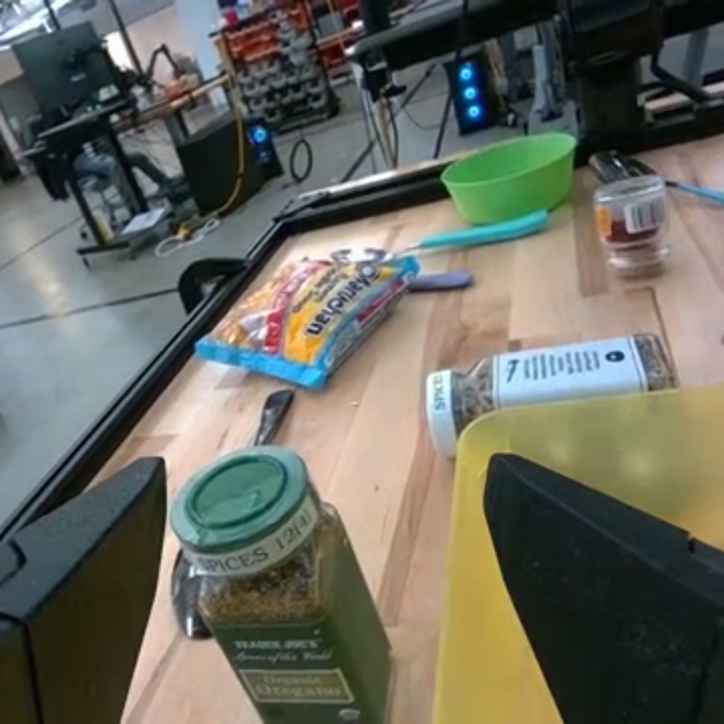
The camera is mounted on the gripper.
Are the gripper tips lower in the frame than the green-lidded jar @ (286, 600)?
No.
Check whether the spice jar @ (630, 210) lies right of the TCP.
Yes
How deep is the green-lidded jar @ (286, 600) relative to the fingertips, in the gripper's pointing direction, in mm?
Roughly 66 mm ahead of the tips.
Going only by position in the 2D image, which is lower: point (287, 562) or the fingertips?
In the 2D image, point (287, 562) appears lower than the fingertips.
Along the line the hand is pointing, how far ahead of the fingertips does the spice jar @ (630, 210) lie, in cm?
About 32.1 cm, forward only.
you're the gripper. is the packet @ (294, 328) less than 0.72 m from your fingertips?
Yes
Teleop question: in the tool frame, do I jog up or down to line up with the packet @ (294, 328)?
The gripper should go down.
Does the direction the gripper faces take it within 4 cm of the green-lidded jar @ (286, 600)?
No
